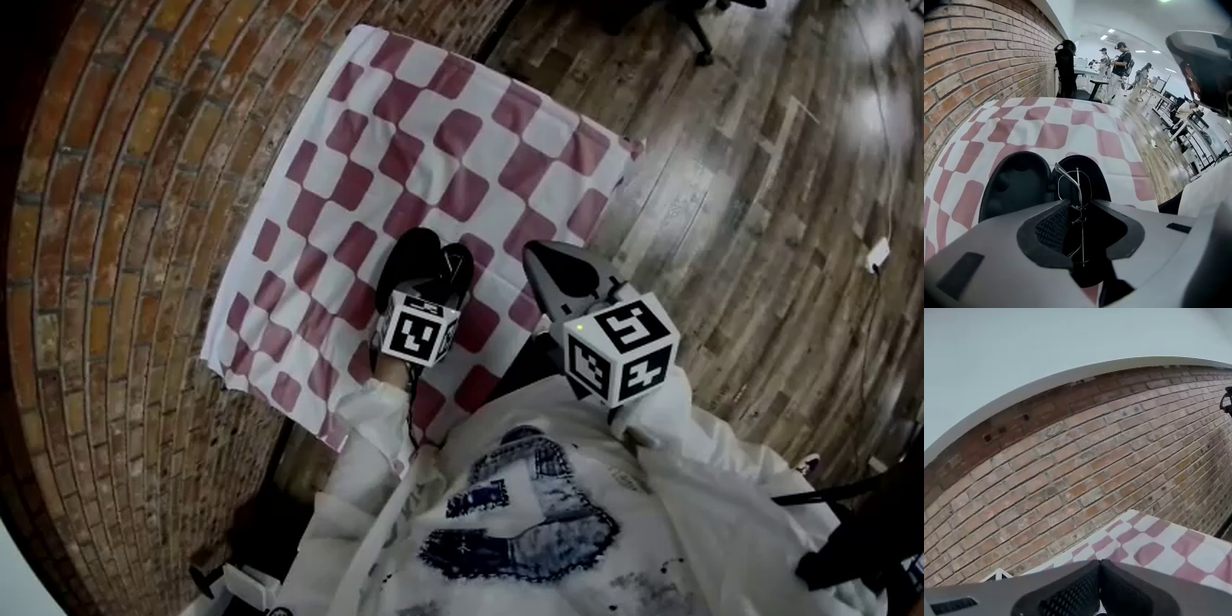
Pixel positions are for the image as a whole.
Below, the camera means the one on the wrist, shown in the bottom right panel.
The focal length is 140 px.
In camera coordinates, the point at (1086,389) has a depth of 70.7 cm.
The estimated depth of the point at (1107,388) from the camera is 72.4 cm.
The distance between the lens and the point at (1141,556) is 29.0 cm.
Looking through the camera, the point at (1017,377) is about 52.6 cm away.
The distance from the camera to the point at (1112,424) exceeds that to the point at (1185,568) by 51.3 cm.
